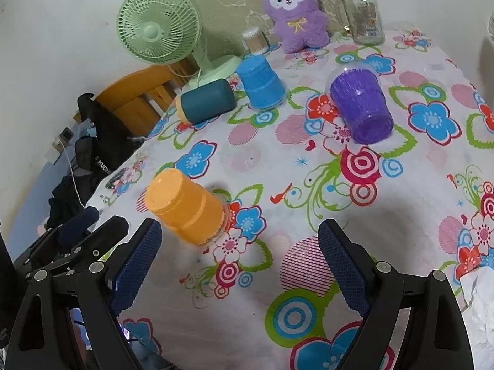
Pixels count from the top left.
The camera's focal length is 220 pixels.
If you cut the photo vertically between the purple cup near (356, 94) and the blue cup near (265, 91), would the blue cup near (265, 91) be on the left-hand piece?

yes

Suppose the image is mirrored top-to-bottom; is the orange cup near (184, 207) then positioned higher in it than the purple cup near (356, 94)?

yes

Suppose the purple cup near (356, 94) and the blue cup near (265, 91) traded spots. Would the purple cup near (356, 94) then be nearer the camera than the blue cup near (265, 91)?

no

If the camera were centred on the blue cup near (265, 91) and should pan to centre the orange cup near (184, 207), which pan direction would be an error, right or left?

right

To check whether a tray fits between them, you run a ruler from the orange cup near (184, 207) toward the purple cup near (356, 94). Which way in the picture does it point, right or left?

right

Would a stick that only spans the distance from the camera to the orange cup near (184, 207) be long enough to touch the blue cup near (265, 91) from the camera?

no

